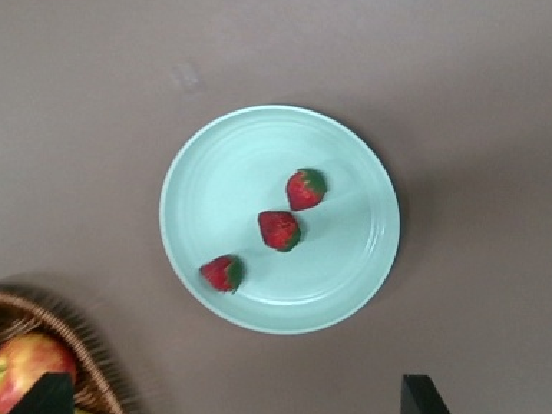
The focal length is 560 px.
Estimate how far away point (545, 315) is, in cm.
46.4
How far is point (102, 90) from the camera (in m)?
0.479
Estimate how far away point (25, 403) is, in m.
0.130
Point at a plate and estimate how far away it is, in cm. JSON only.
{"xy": [220, 192], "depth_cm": 48.0}
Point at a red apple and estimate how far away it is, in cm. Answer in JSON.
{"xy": [26, 368], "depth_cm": 48.1}
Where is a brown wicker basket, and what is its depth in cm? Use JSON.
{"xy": [105, 393], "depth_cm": 51.3}
